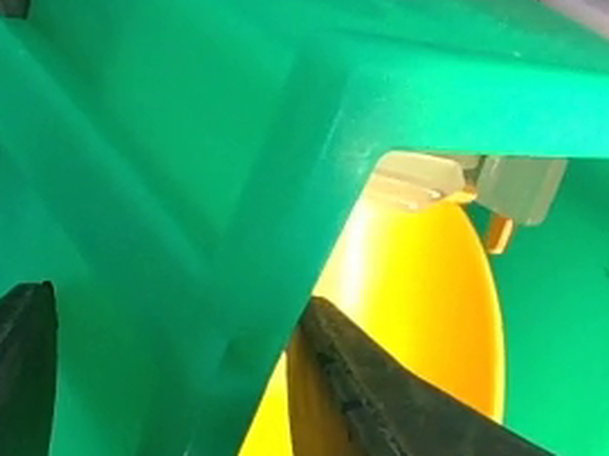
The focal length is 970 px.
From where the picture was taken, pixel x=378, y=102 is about 0.095 m away.
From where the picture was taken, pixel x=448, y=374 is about 0.207 m away.
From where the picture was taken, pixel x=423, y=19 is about 0.132 m away.
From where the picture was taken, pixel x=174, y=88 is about 0.113 m away.
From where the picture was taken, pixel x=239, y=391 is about 0.110 m away.
